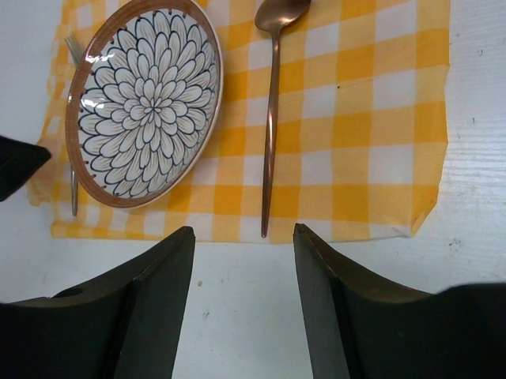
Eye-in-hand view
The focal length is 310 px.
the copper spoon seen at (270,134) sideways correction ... 0.019 m right.
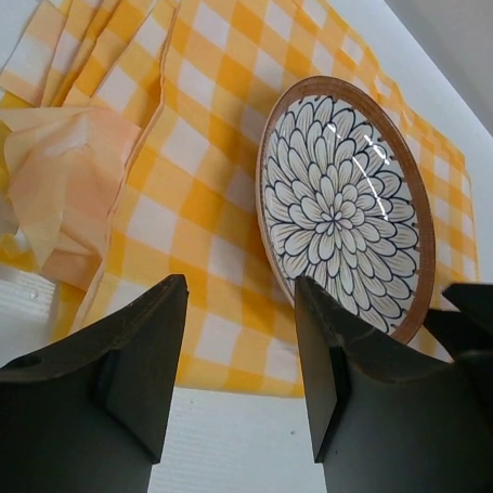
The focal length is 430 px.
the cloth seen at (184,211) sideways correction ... 0.038 m left.
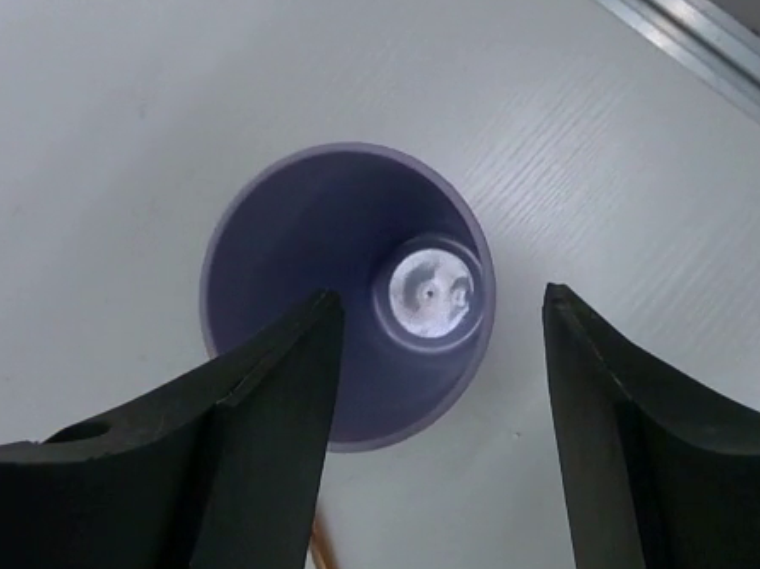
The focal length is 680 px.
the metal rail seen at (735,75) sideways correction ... 0.131 m right.
